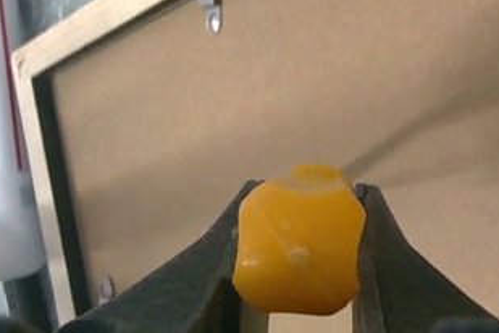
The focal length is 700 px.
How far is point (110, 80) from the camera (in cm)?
28.7
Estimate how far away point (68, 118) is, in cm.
31.0
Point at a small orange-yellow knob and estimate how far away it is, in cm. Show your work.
Pixel: (302, 217)
Edges: (238, 233), (359, 243)
Size in the image = sqrt((359 - 238)**2 + (243 - 233)**2) = 121 px
Actual size ~ 1.6 cm
Distance = focal length * actual size / size in the image = 700 * 1.6 / 121 = 9.3 cm
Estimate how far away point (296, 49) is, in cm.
22.0
